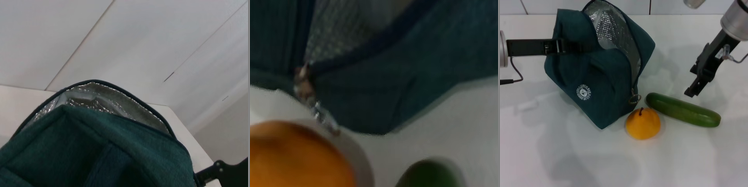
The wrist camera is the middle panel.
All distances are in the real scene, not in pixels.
Query: Estimate the distance that separates the spot at [495, 138] and the spot at [452, 184].
Result: 5.4 cm
Query: What depth would a depth sensor at the camera report for the spot at [495, 138]?
Result: 32.2 cm
Query: The spot at [253, 169] nearer to the lens than the spot at [452, 184]? Reply YES or NO.
Result: YES
